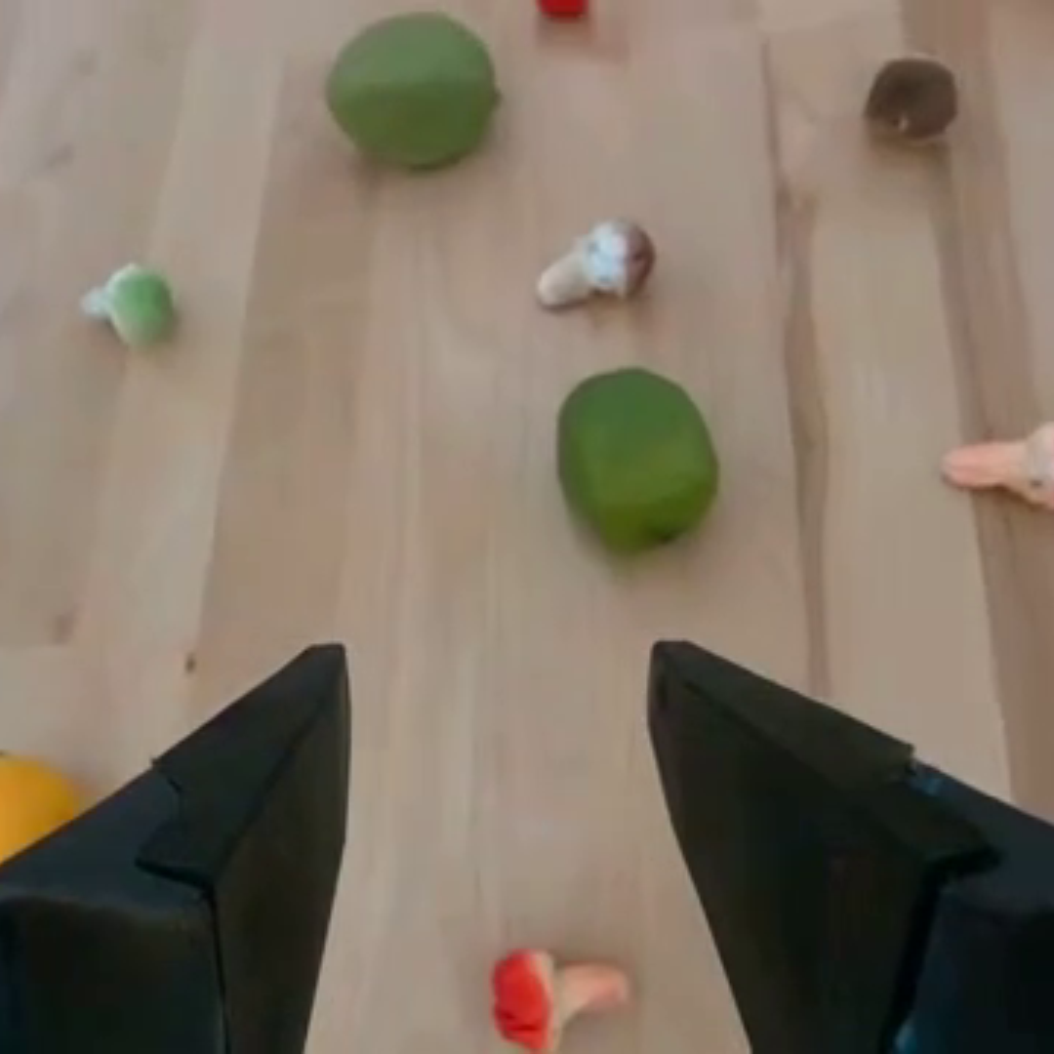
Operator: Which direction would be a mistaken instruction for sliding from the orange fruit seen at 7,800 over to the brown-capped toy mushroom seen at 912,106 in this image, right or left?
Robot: left
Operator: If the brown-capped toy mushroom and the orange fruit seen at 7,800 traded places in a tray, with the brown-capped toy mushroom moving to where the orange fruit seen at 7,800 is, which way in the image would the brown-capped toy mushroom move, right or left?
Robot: left
